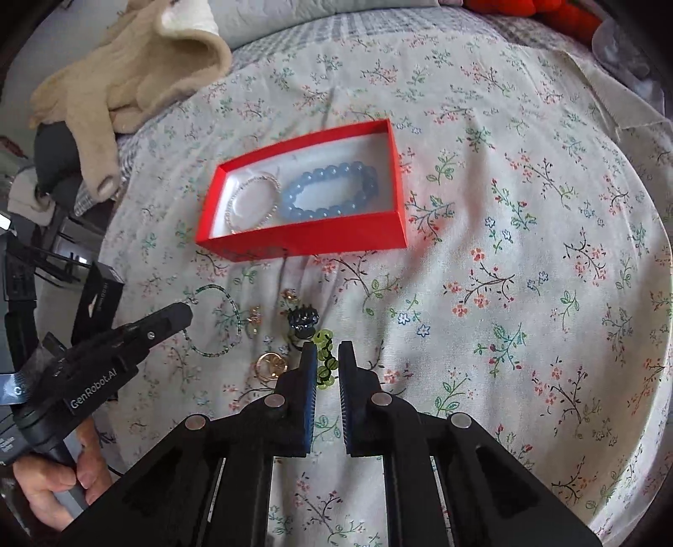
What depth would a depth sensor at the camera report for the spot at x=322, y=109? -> approximately 303 mm
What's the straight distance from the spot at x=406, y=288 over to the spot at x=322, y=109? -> approximately 281 mm
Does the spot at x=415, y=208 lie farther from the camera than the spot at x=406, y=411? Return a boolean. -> true
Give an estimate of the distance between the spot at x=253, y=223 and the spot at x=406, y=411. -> approximately 200 mm
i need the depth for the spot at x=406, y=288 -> approximately 188 mm
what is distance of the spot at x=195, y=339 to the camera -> approximately 252 mm
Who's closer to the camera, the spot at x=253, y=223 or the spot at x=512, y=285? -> the spot at x=512, y=285
